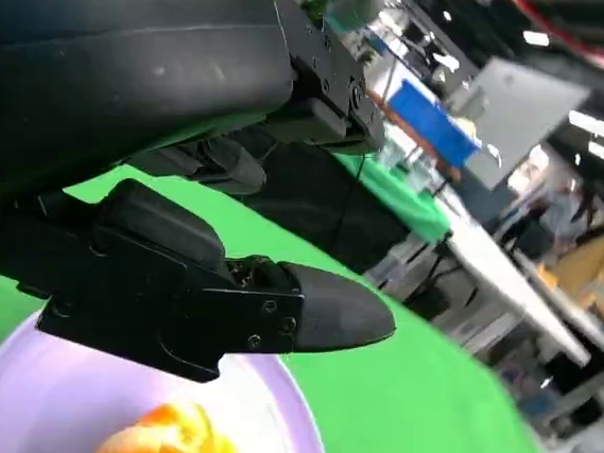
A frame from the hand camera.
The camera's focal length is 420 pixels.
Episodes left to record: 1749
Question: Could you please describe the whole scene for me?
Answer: Black robotic gripper fingers reach in from the left over a bright green surface, where there is some food with an orange and golden look. The tilted, blurry background shows a large indoor space with tables, a blue container and overhead lights.

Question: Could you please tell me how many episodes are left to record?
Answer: 1749 episodes

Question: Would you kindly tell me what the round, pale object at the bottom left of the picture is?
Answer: It looks like a pale lilac plate.

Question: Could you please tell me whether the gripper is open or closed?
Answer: The gripper appears to be open, with a gap between its black fingers.

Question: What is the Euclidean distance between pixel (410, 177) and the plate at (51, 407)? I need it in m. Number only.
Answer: 0.884

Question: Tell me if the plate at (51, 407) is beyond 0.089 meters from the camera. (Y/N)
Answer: Y

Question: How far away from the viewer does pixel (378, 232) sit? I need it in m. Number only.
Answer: 0.961

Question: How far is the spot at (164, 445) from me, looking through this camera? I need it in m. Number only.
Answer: 0.186

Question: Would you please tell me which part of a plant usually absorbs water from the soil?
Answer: The roots

